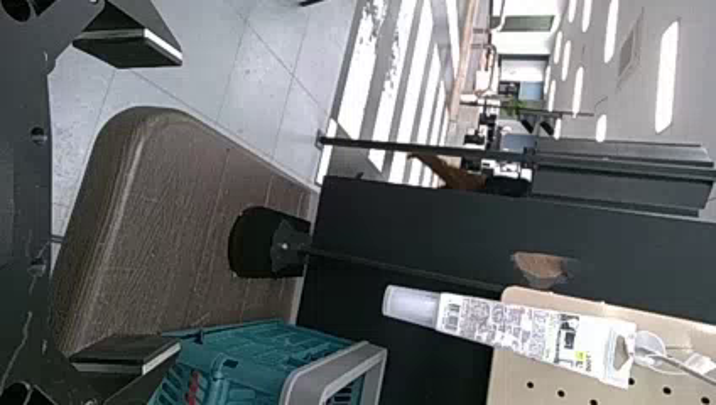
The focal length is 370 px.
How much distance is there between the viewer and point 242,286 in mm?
404

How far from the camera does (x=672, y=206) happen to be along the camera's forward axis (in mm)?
1471

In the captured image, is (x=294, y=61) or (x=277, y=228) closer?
(x=277, y=228)

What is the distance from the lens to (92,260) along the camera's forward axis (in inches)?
9.39

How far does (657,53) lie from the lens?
147.65 inches

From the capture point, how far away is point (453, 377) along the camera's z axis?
43.2 cm

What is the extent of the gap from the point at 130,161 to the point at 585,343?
1.265ft

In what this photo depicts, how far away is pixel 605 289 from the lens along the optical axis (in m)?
0.403

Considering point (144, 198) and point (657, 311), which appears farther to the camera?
point (657, 311)

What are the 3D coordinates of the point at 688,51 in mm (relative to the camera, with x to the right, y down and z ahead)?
(3100, -1412, 3411)

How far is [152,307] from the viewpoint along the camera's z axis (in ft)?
0.951

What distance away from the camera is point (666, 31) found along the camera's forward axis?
3671 mm

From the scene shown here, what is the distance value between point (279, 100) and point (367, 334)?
1468 mm

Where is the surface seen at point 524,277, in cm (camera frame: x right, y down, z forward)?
(19.6, 9.1, 43.1)

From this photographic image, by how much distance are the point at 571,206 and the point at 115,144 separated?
463 millimetres

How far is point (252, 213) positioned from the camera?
402 millimetres

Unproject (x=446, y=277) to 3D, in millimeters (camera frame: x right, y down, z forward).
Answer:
(105, 91, 433)

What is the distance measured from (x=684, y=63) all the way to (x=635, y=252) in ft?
14.247

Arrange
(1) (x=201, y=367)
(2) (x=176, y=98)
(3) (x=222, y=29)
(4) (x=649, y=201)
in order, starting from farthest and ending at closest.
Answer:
(4) (x=649, y=201), (3) (x=222, y=29), (2) (x=176, y=98), (1) (x=201, y=367)

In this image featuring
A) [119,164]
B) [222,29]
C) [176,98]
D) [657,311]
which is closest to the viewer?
[119,164]

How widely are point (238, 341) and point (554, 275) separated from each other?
351 mm

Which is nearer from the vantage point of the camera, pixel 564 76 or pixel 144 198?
pixel 144 198

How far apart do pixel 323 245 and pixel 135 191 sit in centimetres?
29.5
